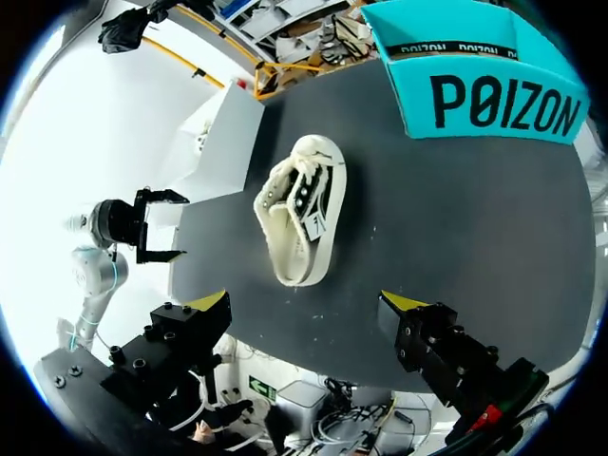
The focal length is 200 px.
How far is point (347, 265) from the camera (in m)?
0.296
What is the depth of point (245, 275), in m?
0.408
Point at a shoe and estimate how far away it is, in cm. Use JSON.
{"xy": [298, 201], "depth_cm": 26.1}
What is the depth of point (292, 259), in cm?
31.4
